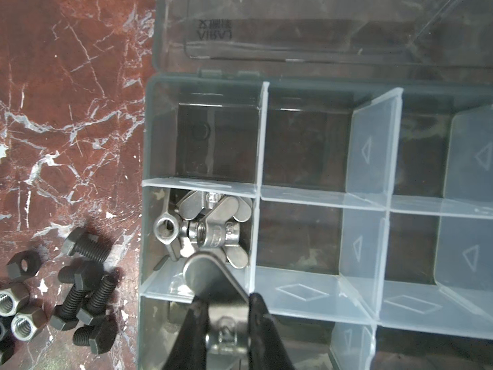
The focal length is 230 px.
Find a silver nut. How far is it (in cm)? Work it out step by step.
Location: (12, 295)
Edges: (1, 288), (19, 309)
Size in pixels = sqrt((19 - 1)^2 + (309 - 288)^2) = 28 px
True size: about 2.4 cm
Distance from the camera = focal length * true size / size in pixels = 230 * 2.4 / 28 = 19.7 cm
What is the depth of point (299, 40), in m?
0.181
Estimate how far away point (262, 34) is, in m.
0.183
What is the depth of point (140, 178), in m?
0.200
